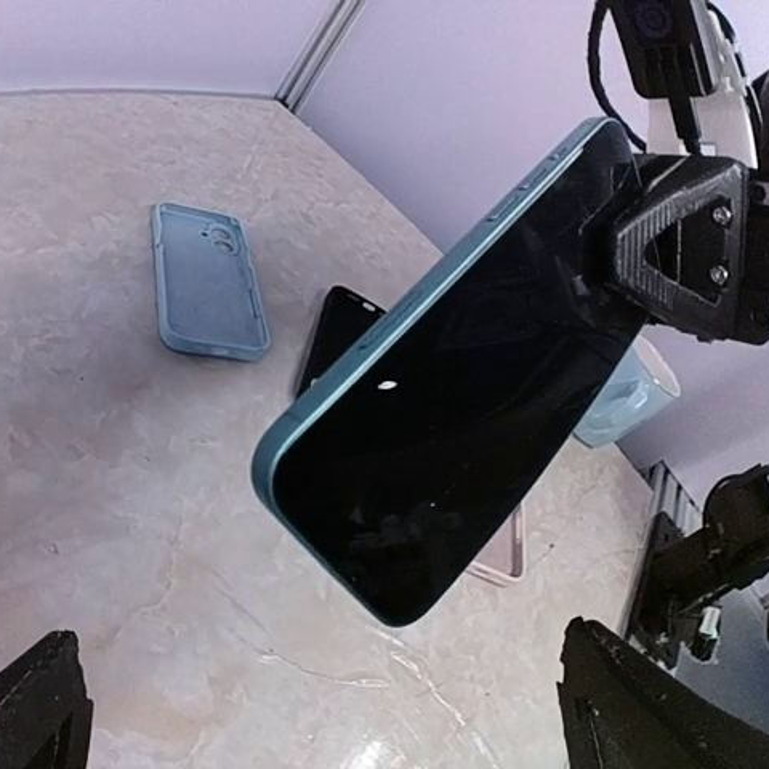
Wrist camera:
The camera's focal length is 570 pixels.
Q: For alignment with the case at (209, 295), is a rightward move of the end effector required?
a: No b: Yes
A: a
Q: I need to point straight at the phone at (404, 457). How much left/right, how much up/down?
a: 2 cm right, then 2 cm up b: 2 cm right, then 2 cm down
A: a
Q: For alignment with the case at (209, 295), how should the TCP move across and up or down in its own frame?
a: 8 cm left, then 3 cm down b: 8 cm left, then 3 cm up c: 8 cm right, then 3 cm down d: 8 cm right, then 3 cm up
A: a
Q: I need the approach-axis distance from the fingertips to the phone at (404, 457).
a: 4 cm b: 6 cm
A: a
